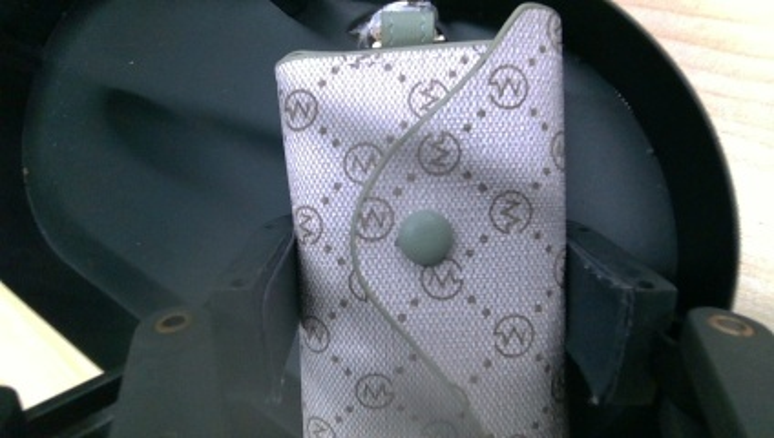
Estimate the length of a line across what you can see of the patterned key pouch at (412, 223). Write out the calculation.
True size ≈ 5.4 cm
Opposite edges: (296, 226), (563, 220)
Size in pixels = sqrt((563 - 296)^2 + (226 - 220)^2) = 267 px
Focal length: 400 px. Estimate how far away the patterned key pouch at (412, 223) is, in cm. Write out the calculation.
Depth = focal length * true size / size in pixels = 400 * 5.4 / 267 = 8.1 cm
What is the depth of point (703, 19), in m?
0.10
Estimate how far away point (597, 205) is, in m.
0.10
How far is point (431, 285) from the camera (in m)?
0.08
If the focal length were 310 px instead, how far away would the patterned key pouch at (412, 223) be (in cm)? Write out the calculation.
Depth = focal length * true size / size in pixels = 310 * 5.4 / 267 = 6.3 cm
